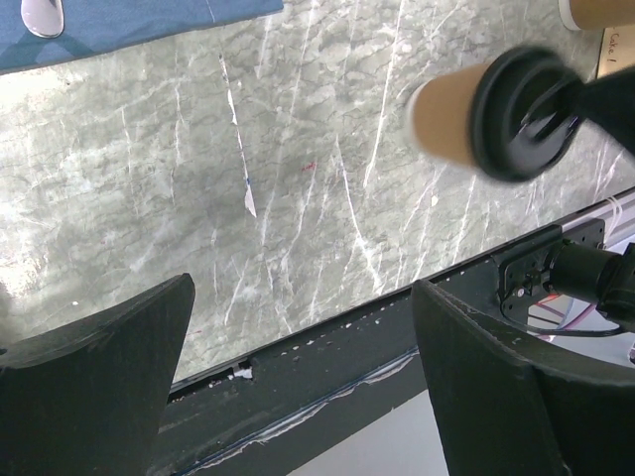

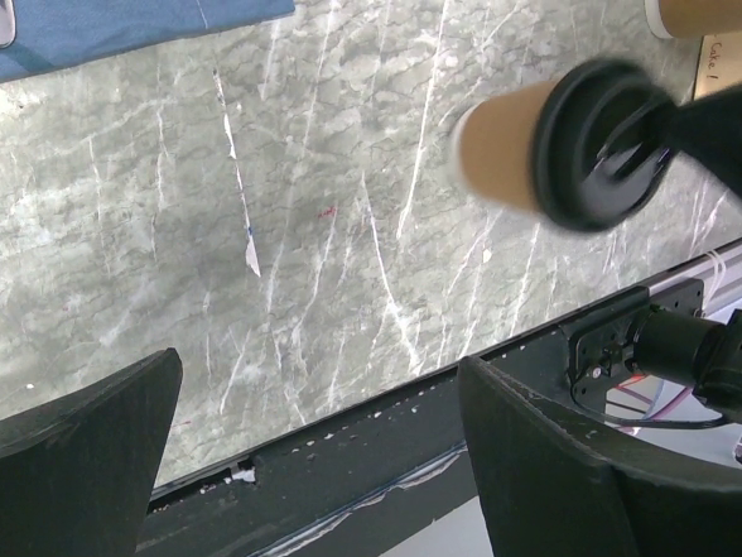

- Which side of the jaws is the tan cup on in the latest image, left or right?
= right
